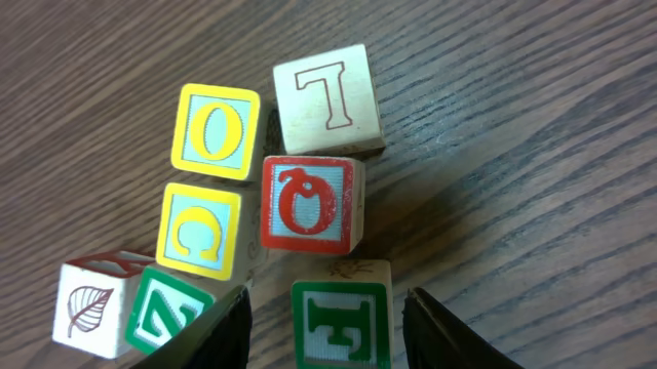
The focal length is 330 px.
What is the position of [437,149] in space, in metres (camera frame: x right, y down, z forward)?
(0.042, -0.013, 0.123)

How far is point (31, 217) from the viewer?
168 mm

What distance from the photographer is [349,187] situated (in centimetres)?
10.1

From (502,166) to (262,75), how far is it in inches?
3.95

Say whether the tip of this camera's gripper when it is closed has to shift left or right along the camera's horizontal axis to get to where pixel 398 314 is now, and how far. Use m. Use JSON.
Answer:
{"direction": "right", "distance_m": 0.028}

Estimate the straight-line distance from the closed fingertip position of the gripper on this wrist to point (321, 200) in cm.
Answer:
3.1

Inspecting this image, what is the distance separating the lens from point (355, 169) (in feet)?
0.34

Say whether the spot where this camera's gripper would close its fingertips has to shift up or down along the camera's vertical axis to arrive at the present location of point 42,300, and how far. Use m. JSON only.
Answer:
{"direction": "down", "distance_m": 0.025}

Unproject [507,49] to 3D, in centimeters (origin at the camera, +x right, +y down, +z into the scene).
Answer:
(6.5, -4.8, 11.8)

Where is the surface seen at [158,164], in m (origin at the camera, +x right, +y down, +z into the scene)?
(-0.076, -0.009, 0.151)

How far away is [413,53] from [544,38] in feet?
0.15

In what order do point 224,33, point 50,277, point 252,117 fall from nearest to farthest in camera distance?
1. point 252,117
2. point 224,33
3. point 50,277

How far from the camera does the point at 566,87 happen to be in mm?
114

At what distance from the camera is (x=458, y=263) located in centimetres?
12.2

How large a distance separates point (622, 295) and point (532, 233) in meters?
0.03

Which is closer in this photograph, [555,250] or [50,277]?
[555,250]

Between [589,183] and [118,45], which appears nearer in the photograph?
[589,183]

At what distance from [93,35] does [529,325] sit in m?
0.23

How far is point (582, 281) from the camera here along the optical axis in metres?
0.11

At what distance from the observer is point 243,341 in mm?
89

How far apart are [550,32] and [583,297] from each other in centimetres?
9.3

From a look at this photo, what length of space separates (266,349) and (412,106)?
11.5 cm

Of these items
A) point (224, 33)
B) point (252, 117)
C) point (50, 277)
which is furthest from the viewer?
point (50, 277)

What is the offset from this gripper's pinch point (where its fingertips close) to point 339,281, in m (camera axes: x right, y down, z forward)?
(0.004, -0.005, 0.007)

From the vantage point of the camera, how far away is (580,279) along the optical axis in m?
0.11

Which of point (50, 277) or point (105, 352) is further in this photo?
point (50, 277)

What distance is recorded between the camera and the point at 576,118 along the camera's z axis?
11.3 cm
